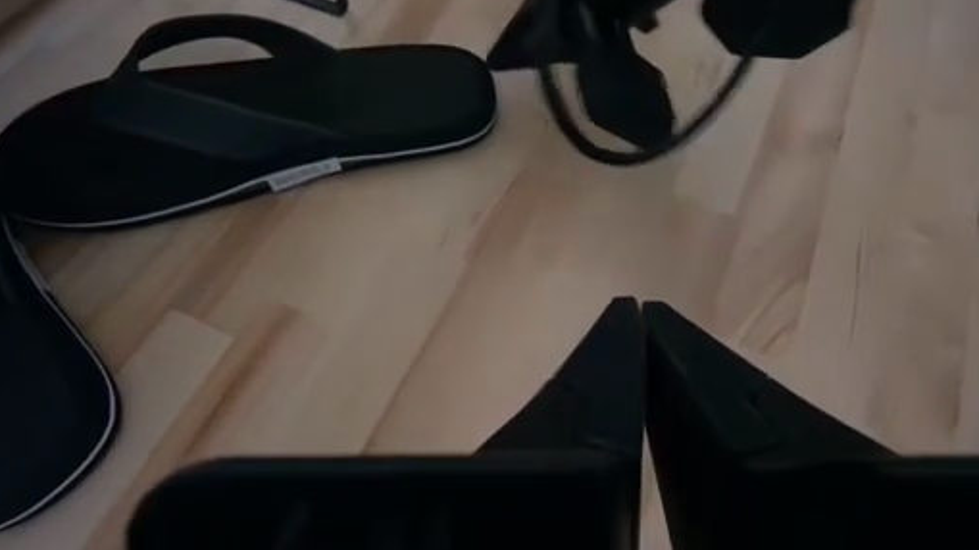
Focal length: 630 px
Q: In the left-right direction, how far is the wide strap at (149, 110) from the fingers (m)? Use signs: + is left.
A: +0.257
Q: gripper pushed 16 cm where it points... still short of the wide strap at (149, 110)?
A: Yes.
